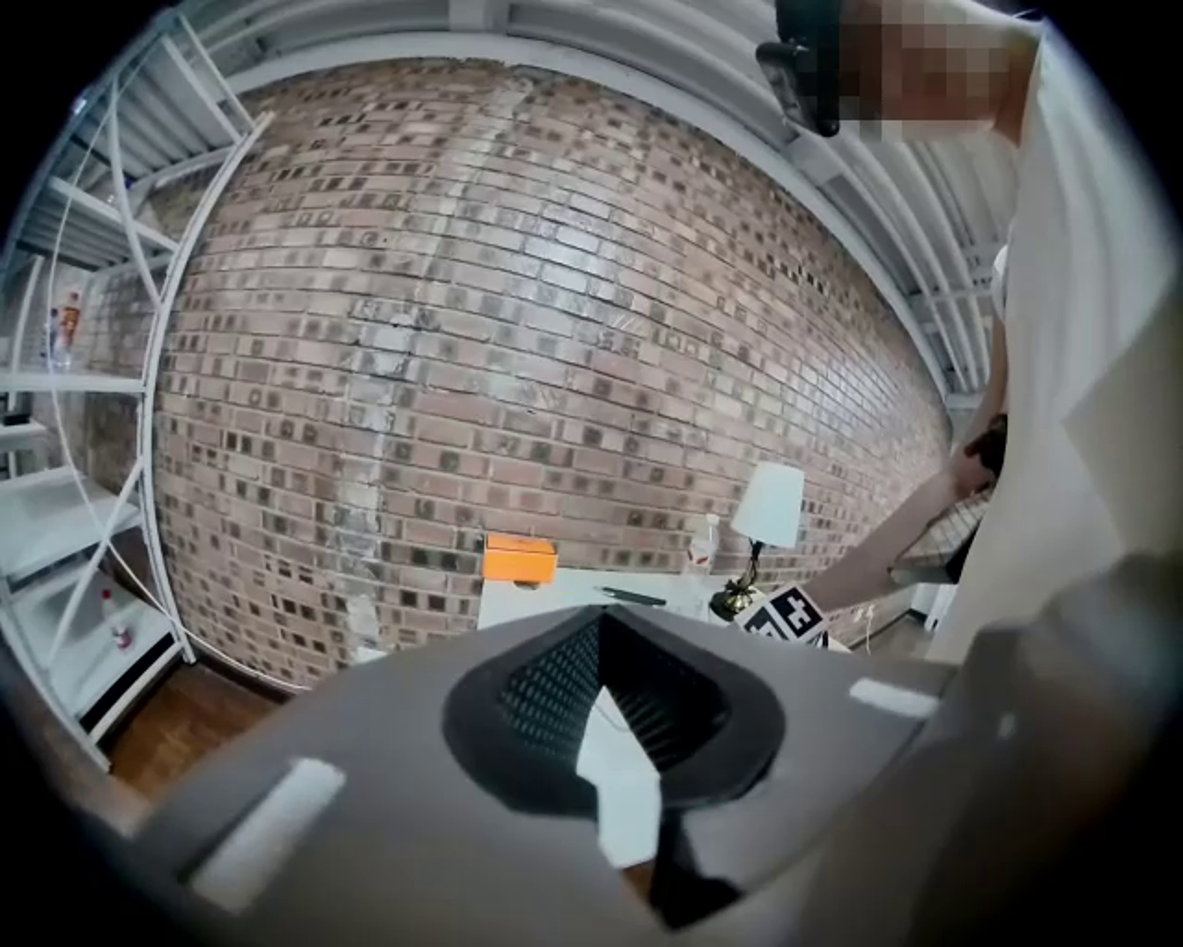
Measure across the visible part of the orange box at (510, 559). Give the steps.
Real size ≈ 14.9 cm
Endpoints: (485, 556), (556, 565)
Apparent size = √((556 − 485)² + (565 − 556)²) = 72 px
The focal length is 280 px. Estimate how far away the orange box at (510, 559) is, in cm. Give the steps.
Distance = focal length × real size / apparent size = 280 × 14.9 / 72 = 57.9 cm
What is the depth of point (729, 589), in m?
0.671
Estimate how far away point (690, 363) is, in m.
0.696
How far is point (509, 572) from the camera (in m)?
0.544
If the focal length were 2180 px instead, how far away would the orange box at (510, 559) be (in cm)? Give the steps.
Distance = focal length × real size / apparent size = 2180 × 14.9 / 72 = 451.1 cm
